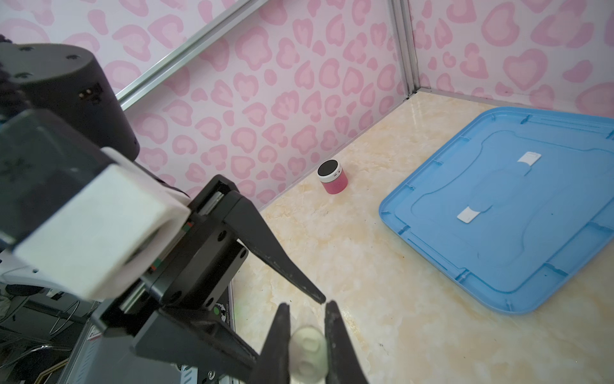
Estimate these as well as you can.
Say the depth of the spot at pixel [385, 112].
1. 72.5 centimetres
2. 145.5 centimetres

1.

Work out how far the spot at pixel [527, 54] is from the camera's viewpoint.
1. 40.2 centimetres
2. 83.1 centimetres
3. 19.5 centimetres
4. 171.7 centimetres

1.

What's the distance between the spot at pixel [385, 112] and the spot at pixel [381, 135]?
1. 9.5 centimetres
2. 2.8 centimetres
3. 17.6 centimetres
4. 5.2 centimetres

3.

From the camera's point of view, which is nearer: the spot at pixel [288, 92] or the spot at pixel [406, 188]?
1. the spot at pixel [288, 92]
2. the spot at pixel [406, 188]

2.

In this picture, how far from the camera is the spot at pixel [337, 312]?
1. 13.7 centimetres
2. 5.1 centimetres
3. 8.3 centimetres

3.

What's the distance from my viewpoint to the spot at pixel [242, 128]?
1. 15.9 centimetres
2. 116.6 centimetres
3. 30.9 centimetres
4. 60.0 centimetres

4.

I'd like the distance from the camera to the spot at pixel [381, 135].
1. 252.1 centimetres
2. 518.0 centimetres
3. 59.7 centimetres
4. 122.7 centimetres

3.

